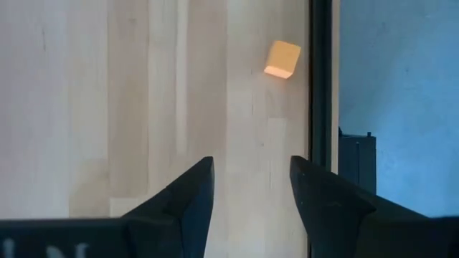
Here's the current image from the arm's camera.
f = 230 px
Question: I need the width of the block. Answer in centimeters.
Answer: 3.2 centimeters.

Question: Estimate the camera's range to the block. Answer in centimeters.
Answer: 25.1 centimeters.

